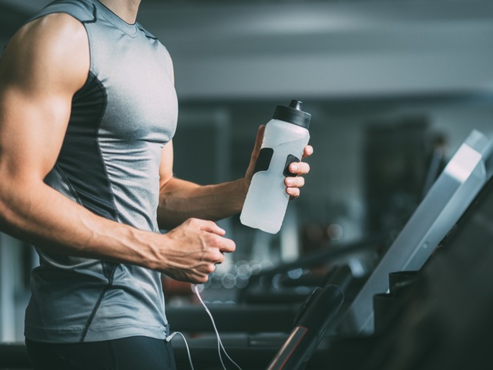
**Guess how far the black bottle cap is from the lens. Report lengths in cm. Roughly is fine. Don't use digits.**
One hundred seventy-four centimetres.

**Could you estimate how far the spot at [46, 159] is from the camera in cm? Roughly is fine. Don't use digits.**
One hundred fifty-five centimetres.

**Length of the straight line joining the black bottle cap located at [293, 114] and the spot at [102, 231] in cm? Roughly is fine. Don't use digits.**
Forty centimetres.

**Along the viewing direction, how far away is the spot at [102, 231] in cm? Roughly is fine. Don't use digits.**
One hundred fifty-seven centimetres.

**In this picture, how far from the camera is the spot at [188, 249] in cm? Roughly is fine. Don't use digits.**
One hundred sixty centimetres.

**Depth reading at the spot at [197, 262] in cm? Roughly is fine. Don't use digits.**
One hundred sixty centimetres.

